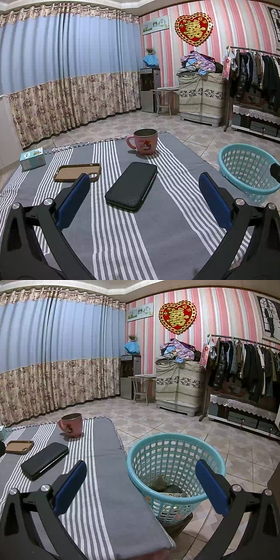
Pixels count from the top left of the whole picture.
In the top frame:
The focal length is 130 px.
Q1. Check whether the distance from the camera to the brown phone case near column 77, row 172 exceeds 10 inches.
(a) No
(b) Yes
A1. b

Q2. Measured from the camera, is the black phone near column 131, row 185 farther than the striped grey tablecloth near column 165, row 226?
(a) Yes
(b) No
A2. a

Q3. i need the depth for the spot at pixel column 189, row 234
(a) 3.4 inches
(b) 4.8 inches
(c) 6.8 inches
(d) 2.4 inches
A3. c

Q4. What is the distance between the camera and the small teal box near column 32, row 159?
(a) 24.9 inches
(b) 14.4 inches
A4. b

